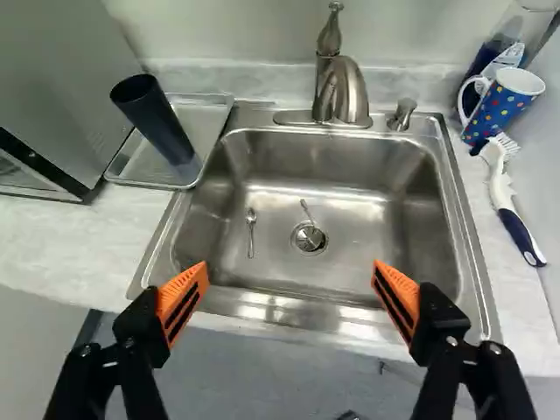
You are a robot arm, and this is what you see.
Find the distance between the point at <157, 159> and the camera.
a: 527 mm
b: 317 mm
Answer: a
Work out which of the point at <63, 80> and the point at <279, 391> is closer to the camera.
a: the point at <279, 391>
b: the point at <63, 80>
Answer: b
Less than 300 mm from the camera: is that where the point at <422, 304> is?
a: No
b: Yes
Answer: b
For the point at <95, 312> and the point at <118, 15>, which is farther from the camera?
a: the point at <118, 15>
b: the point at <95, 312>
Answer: b
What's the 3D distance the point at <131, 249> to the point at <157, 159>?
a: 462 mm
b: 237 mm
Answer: b
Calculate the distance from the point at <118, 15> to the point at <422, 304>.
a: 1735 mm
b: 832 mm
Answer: b
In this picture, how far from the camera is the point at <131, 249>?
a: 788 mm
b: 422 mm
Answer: b
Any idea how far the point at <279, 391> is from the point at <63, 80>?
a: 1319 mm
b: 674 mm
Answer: a
